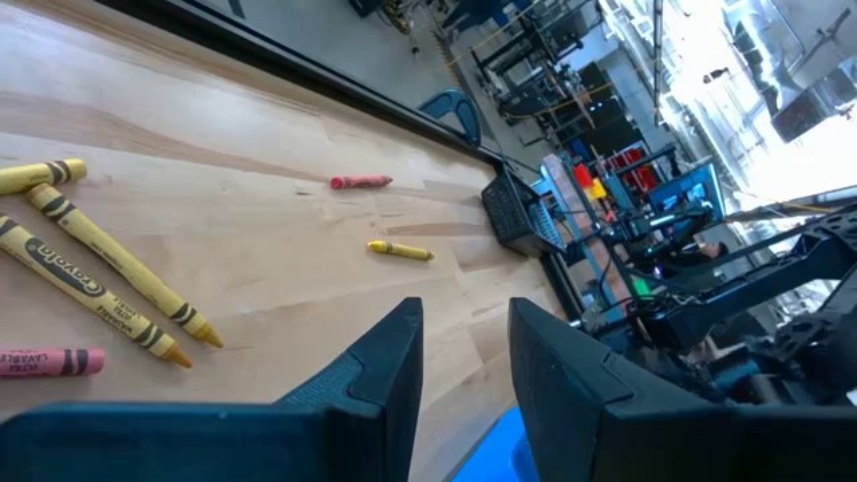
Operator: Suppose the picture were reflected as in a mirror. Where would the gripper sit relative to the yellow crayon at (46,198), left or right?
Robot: left
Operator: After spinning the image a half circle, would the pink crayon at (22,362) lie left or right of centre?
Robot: right
